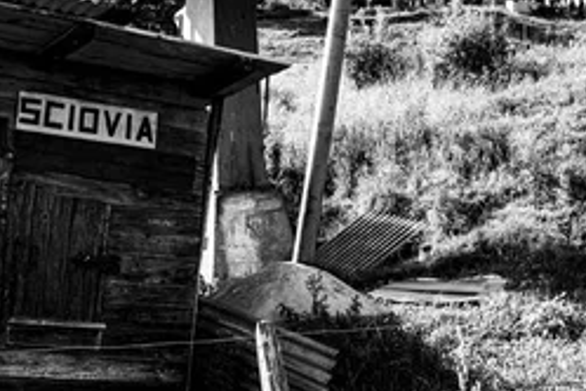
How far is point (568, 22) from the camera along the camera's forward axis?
184ft

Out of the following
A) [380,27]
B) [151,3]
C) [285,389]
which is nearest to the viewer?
[285,389]

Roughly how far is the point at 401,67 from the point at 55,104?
19.6 m

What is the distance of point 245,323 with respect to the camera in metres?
9.77

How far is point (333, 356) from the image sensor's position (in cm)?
864

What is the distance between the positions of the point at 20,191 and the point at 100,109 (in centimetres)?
102

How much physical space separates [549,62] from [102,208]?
57.5ft

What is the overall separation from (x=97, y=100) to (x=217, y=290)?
11.4ft

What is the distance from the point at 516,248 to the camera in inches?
555

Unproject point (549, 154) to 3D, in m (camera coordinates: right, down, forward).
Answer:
(4.10, -0.66, 16.42)

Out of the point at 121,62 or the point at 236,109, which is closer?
the point at 121,62

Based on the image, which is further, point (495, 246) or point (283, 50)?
point (283, 50)

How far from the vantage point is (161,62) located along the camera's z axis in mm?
9059

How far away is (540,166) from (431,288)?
13.3ft

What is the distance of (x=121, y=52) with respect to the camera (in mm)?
8740

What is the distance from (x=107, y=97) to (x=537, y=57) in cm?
1843

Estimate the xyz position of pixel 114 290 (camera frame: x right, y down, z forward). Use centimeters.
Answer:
(-156, 82, 908)

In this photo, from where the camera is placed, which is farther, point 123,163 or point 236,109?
point 236,109

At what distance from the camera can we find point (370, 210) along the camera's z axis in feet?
53.9

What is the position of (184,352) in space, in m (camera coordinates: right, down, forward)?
(-0.97, 1.40, 9.43)

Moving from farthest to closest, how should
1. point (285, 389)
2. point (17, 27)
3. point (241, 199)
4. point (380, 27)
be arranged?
point (380, 27) → point (241, 199) → point (17, 27) → point (285, 389)

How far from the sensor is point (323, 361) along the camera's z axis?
337 inches

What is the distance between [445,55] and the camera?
26162mm
